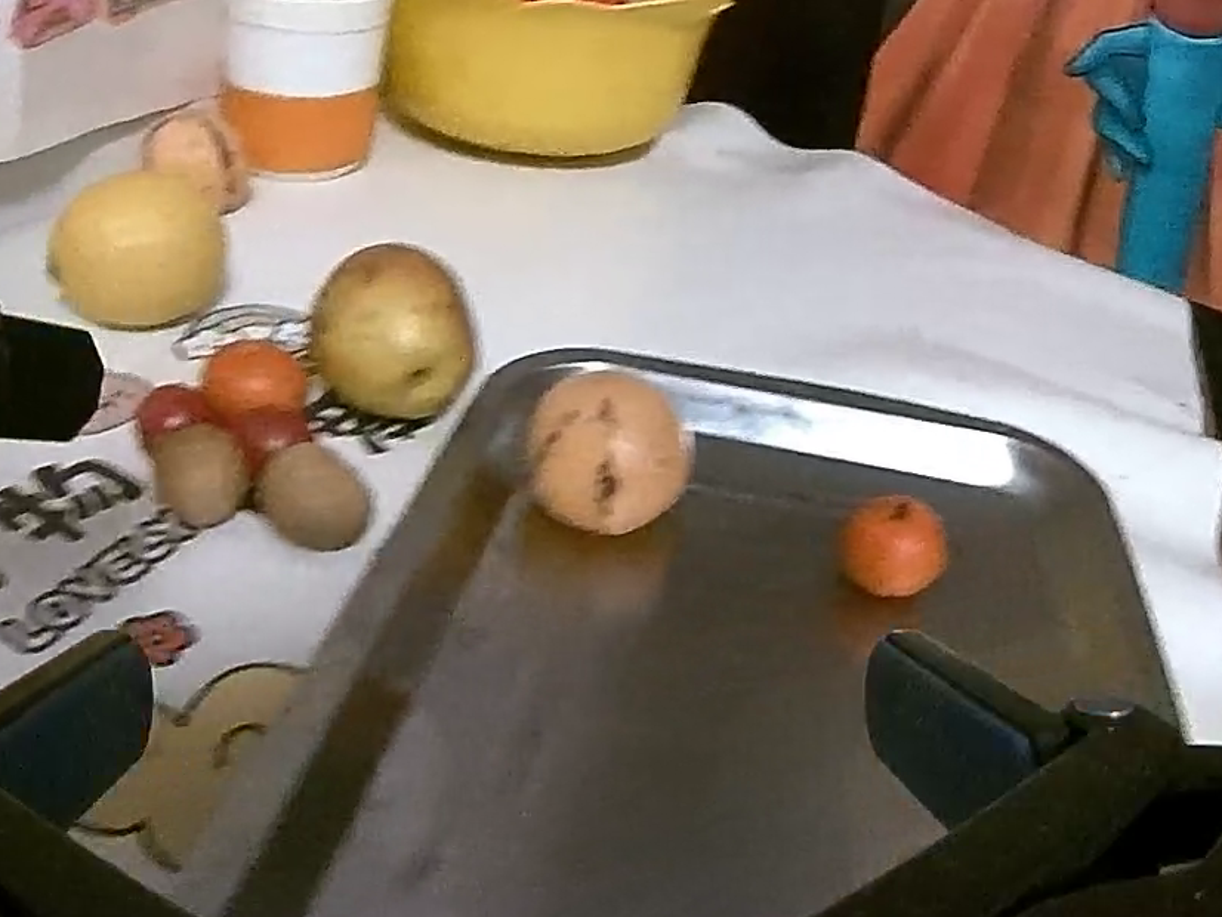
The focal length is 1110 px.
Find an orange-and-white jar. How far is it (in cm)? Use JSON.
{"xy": [302, 12], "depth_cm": 47.2}
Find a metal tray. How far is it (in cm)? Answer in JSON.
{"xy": [540, 726], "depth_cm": 24.0}
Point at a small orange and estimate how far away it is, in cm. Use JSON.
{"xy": [894, 540], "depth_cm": 27.7}
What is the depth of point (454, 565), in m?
0.279
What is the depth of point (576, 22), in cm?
50.3
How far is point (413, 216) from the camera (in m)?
0.499
